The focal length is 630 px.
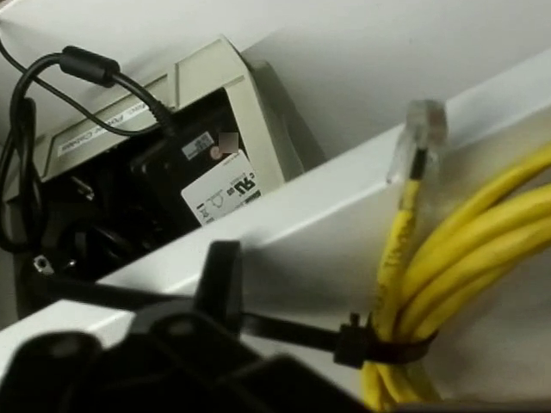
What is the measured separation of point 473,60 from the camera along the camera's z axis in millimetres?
534

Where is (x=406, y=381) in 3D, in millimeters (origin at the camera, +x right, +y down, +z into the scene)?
(37, 50, 176)

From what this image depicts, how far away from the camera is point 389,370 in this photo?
0.173 meters

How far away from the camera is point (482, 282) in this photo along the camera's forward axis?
156 millimetres

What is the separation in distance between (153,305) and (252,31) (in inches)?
15.07

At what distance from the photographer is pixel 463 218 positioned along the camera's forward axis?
0.503 feet

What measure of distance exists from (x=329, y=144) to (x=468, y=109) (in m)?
0.421

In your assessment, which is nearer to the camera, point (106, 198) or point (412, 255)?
point (412, 255)

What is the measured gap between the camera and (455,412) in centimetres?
9.3

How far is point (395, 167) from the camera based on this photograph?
5.99 inches

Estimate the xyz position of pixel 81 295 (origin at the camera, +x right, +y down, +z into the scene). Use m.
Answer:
(-0.053, 0.025, 0.176)

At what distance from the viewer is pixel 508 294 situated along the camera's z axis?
0.177 m

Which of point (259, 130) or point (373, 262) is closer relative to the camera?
point (373, 262)

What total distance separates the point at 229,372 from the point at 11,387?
33mm

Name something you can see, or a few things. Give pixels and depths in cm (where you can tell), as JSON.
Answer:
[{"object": "clear plug", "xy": [424, 125]}, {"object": "yellow cable", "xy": [503, 235]}, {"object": "pale bin", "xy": [266, 132], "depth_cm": 38.5}]

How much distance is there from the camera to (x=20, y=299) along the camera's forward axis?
1.360ft

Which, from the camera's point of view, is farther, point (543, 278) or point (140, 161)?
point (140, 161)

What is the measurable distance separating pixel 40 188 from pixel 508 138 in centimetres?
35.4
